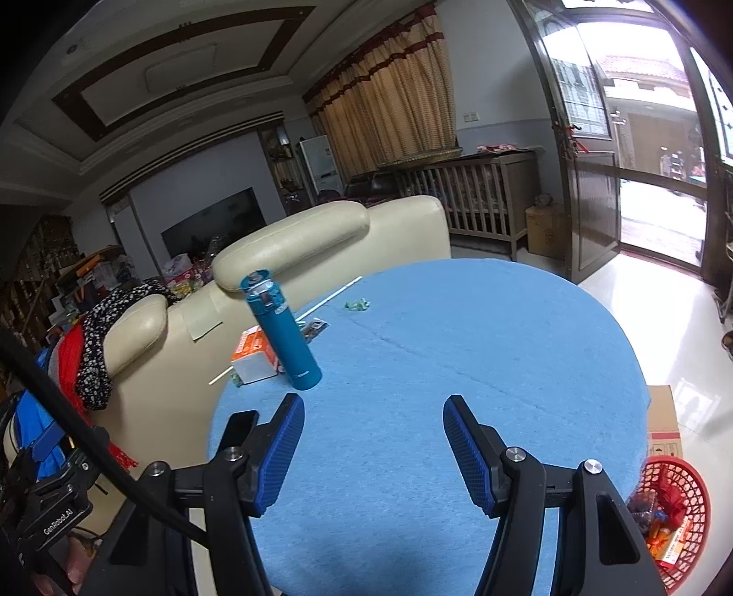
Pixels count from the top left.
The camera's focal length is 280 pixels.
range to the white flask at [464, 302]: no white flask in this image
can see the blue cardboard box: no
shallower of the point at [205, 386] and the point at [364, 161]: the point at [205, 386]
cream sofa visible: yes
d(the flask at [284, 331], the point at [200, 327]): 431 mm
